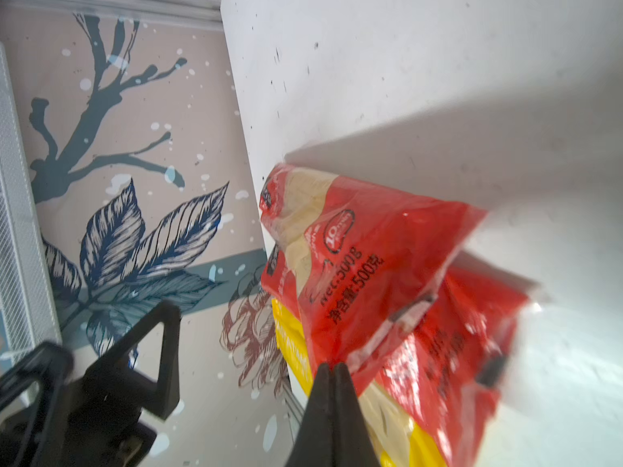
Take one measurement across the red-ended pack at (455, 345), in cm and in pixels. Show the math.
True span ≈ 7.9 cm
Edges: (421, 428), (484, 277)
Span in pixels = √((484 - 421)² + (428 - 277)²) = 164 px
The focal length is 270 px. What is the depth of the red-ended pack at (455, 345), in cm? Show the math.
Depth = focal length · true span / span in pixels = 270 · 7.9 / 164 = 13.0 cm
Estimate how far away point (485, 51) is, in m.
0.12
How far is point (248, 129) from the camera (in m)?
0.48
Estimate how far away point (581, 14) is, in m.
0.09
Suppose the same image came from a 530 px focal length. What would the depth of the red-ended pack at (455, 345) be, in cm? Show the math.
Depth = focal length · true span / span in pixels = 530 · 7.9 / 164 = 25.5 cm
